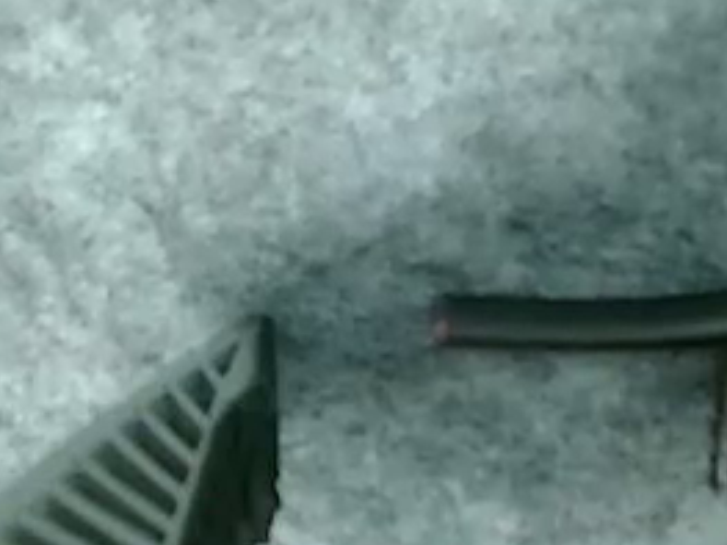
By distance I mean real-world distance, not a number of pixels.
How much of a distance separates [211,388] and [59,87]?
45 mm

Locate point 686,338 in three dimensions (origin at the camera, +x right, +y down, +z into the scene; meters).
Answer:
(0.038, 0.008, 0.149)

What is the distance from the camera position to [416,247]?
15.6 cm

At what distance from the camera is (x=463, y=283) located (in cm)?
15.9

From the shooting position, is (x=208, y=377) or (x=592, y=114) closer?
(x=208, y=377)

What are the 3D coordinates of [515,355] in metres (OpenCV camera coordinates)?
(0.020, 0.011, 0.166)

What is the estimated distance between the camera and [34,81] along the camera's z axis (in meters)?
0.14

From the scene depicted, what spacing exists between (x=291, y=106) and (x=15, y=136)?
3.3cm

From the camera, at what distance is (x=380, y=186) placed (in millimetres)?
152

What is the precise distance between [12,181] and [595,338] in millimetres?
73

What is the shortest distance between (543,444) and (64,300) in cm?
6.7

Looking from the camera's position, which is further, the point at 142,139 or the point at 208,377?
the point at 142,139

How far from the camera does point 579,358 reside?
0.543ft

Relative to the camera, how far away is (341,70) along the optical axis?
0.14m

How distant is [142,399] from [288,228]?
4.1cm

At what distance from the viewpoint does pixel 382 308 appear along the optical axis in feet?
0.53

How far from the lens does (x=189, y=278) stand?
0.16 m

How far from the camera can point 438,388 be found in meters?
0.17

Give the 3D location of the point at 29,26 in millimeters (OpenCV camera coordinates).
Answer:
(-38, -28, 142)
